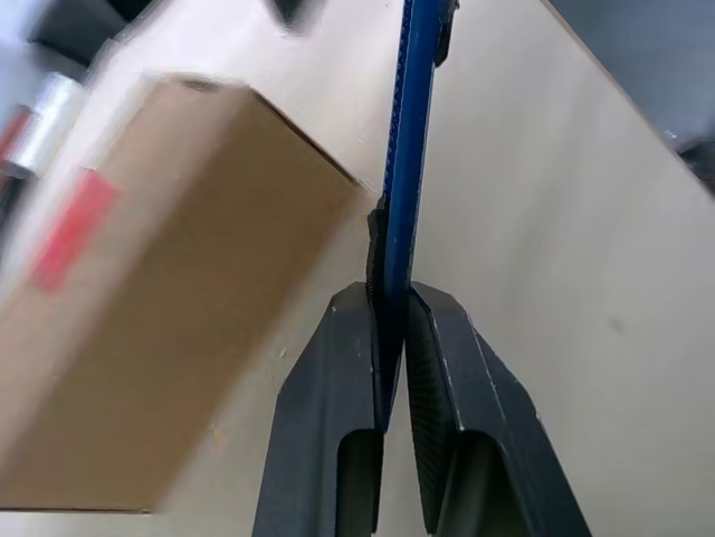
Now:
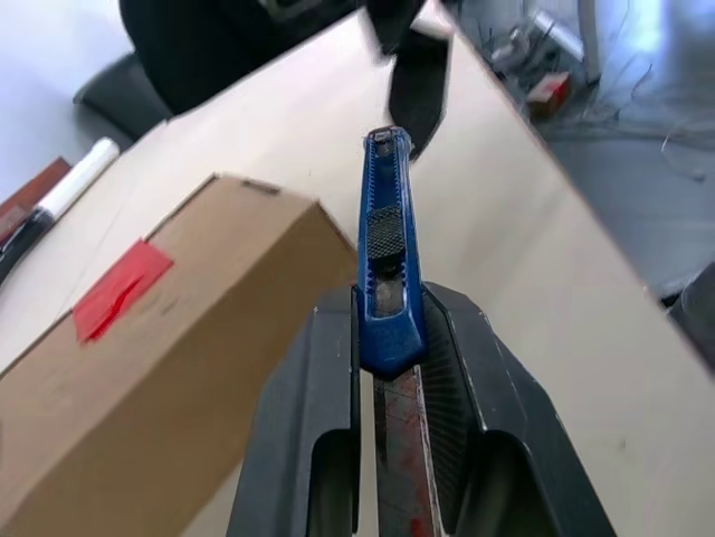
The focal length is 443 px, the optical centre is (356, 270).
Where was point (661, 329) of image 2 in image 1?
[665, 167]
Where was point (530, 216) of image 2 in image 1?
[505, 62]
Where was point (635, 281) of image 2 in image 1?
[632, 114]
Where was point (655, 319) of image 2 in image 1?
[657, 156]
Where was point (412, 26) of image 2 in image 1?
out of view
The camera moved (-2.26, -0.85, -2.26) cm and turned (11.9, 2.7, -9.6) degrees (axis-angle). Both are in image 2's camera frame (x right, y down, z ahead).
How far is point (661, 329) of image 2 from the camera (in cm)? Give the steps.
In image 1: (665, 167)
Lens distortion: small
With the camera's turn undone = (665, 167) rotated by (-11.9, -2.7, 9.6) degrees = (636, 311)
Shift in x = 636 - 661 = -25 px
Pixels from centre = 636 - 356 = 280 px
Depth = (focal length * move right - pixels from centre * move ahead) / shift = (443 * (-2.26) - 280 * (-2.26)) / (-25) = (-1001.18 - (-632.8)) / (-25) = -368.38 / (-25) = 14.7 cm
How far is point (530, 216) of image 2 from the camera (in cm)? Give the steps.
In image 1: (505, 62)
Lens distortion: small
With the camera's turn undone = (505, 62) rotated by (-11.9, -2.7, 9.6) degrees = (496, 191)
Shift in x = 496 - 530 = -34 px
Pixels from centre = 496 - 356 = 140 px
Depth = (focal length * move right - pixels from centre * move ahead) / shift = (443 * (-2.26) - 140 * (-2.26)) / (-34) = (-1001.18 - (-316.4)) / (-34) = -684.78 / (-34) = 20.1 cm
